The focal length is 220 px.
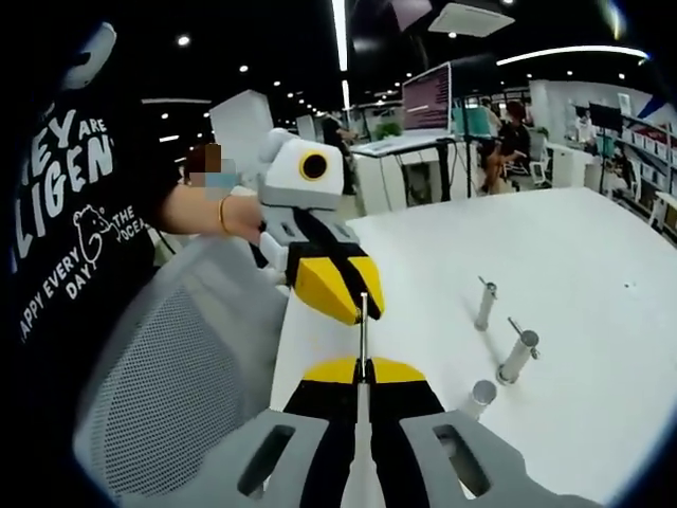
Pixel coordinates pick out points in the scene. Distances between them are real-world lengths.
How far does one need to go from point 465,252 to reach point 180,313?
436 millimetres

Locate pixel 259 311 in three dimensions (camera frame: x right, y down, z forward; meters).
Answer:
(-0.137, 0.078, 0.302)

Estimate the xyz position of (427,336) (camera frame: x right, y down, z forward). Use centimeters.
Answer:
(8.7, 9.0, 23.9)

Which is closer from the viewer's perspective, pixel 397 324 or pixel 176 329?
pixel 176 329

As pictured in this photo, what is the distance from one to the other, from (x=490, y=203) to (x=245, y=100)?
13.430 ft

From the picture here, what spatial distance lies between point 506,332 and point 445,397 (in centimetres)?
10.9

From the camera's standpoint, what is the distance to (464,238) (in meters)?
0.398

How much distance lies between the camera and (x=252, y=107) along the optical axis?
2889 mm

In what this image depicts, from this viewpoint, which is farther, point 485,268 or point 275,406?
point 485,268

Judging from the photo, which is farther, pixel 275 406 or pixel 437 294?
pixel 437 294

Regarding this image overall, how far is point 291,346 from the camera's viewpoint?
263 mm

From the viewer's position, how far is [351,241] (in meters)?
0.180

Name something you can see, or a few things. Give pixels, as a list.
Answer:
- thin cotter pin (363,329)

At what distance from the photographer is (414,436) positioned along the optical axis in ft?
0.145

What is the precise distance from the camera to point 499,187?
6.480 ft

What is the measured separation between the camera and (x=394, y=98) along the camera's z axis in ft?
13.658

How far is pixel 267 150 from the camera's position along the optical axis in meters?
0.184

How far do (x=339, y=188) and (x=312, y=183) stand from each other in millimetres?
28
